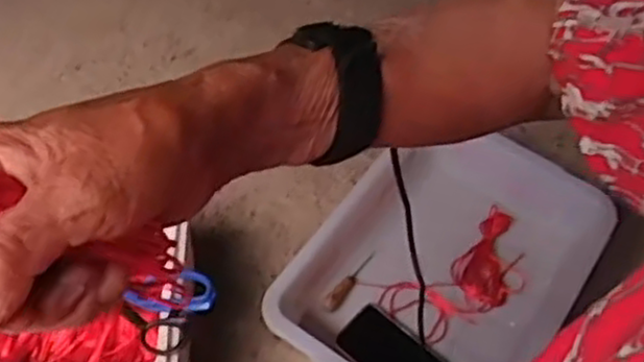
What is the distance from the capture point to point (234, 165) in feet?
1.012

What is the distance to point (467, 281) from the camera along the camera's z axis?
1.005m

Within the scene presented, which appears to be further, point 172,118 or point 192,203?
point 192,203

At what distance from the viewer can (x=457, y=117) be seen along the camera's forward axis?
0.372 metres

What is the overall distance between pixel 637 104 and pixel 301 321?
68.7cm

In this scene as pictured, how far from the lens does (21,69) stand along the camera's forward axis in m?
1.304

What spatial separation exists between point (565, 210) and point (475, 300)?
191 millimetres

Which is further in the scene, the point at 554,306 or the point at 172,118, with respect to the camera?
the point at 554,306

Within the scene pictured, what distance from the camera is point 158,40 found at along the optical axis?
4.288 ft

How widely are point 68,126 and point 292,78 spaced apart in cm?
9.4

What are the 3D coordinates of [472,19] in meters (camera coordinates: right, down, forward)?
(0.072, -0.078, 0.362)

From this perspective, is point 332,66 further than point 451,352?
No

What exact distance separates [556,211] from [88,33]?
87.4 cm

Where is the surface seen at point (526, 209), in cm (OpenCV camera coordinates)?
(28.4, 3.9, 106.5)

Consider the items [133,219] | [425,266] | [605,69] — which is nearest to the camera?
[133,219]

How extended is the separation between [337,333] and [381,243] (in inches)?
5.55

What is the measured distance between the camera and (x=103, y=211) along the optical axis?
0.817 feet

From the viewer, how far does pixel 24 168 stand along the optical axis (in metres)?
0.259

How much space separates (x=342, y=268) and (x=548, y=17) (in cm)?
69.9

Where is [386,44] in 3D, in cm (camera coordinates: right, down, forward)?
(2.9, -6.2, 34.0)

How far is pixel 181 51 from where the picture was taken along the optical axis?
4.257 ft

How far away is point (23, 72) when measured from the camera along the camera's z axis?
129.6 centimetres

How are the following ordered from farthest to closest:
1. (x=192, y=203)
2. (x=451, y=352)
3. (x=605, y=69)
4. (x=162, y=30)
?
(x=162, y=30)
(x=451, y=352)
(x=605, y=69)
(x=192, y=203)
